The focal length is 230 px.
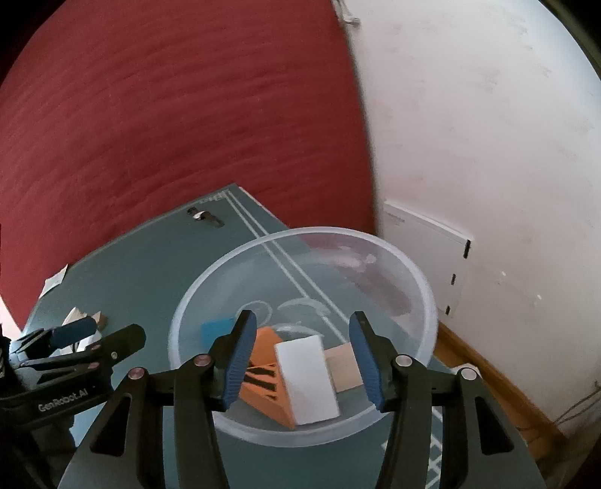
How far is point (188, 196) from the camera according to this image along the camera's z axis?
59.8 centimetres

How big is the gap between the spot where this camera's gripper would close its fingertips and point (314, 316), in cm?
8.1

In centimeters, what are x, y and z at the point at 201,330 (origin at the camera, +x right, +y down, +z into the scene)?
(-9.3, 7.0, 19.8)

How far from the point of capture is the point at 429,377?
0.205 feet

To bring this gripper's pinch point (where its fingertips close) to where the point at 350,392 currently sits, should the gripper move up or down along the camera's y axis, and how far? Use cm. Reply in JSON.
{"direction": "down", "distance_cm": 6.0}

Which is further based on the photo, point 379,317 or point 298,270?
point 298,270

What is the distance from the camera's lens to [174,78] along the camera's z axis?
1.400 feet

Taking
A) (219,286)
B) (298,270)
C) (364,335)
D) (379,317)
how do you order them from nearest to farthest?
(364,335) → (379,317) → (219,286) → (298,270)

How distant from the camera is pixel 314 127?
670 mm

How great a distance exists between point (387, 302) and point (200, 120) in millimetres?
633

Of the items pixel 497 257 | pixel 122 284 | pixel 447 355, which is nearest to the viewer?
pixel 122 284

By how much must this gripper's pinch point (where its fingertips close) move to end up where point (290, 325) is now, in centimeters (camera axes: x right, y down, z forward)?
(-1.0, 2.6, 7.3)

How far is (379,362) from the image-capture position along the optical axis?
2.96 inches

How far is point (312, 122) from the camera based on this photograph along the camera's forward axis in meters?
0.660

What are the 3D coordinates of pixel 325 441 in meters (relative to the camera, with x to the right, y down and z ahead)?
(0.013, 0.098, 0.093)

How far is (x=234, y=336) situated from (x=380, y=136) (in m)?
0.849

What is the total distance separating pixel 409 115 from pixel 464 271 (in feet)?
1.696

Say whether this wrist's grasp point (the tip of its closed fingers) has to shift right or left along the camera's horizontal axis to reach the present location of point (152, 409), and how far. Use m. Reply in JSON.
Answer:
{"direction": "left", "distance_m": 0.051}

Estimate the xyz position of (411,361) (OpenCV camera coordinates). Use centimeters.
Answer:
(4.1, 3.9, 7.3)

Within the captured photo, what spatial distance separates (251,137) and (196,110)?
0.188 metres

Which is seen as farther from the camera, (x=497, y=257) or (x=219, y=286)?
(x=497, y=257)

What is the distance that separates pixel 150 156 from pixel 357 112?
698mm

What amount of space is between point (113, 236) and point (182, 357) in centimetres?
61.3

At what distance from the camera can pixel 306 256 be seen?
27.6cm

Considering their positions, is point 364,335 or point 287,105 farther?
point 287,105

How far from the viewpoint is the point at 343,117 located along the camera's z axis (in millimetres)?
698

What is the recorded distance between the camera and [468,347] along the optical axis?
0.657 m
